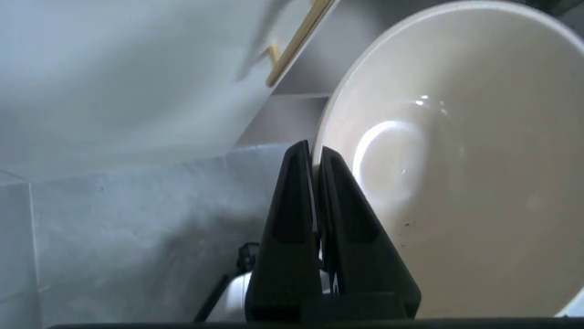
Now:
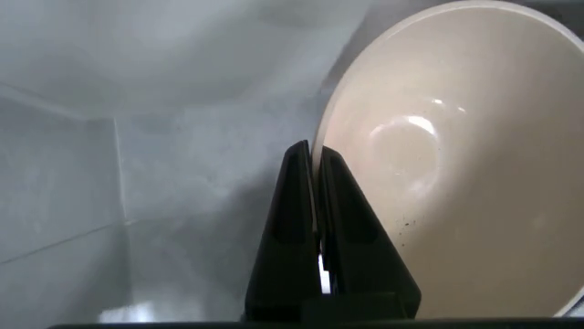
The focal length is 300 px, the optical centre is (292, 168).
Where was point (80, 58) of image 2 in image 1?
[57, 133]
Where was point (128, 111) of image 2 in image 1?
[59, 174]
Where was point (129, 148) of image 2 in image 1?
[45, 211]
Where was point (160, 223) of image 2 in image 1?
[80, 284]
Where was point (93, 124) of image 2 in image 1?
[9, 189]
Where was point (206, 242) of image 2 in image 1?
[132, 295]
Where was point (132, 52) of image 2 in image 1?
[102, 128]
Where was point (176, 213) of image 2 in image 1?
[99, 271]
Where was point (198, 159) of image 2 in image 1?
[122, 215]
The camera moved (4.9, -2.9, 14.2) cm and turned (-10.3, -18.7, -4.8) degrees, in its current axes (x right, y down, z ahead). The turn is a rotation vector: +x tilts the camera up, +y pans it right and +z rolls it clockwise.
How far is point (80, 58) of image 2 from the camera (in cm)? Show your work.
Match in image 1: (57, 133)
Lens distortion: small
With the camera's turn undone = (57, 133) rotated by (10.3, 18.7, 4.8) degrees = (186, 74)
Parallax in x = 186 - 80 = 106 px
Pixels from centre = 186 - 292 = -106 px
Depth = (focal length * move right - pixels from centre * move ahead) / parallax = (300 * 4.9 - (-106) * 14.2) / 106 = (1470 - (-1505.2)) / 106 = 2975.2 / 106 = 28.1 cm
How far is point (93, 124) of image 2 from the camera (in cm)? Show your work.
Match in image 1: (9, 189)
Lens distortion: small
With the camera's turn undone = (9, 189) rotated by (10.3, 18.7, 4.8) degrees = (154, 120)
Parallax in x = 154 - 93 = 61 px
Pixels from centre = 154 - 292 = -138 px
Depth = (focal length * move right - pixels from centre * move ahead) / parallax = (300 * 4.9 - (-138) * 14.2) / 61 = (1470 - (-1959.6)) / 61 = 3429.6 / 61 = 56.2 cm
